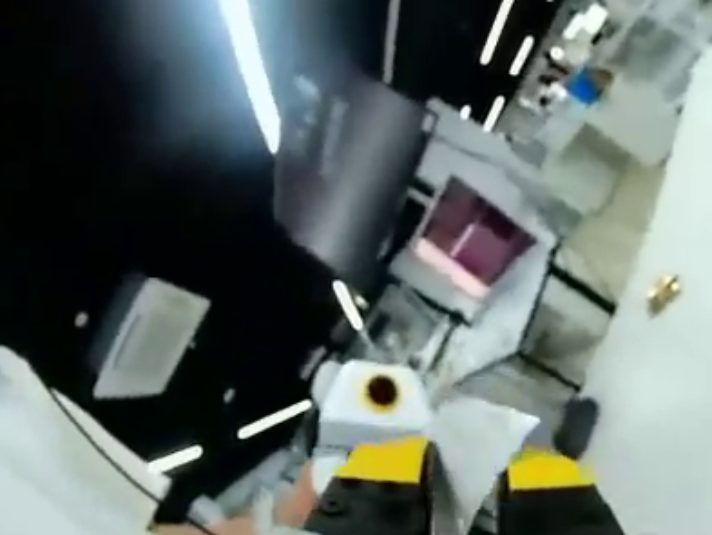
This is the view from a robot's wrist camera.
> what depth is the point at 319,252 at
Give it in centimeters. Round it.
111 centimeters.
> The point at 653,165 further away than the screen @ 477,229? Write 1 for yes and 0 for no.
1
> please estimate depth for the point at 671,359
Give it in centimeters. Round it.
31 centimeters.
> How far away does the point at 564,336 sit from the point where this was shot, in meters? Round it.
1.93 meters.
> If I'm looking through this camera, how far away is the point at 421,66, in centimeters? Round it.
395 centimeters.
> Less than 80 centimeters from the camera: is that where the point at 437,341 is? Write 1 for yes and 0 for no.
0
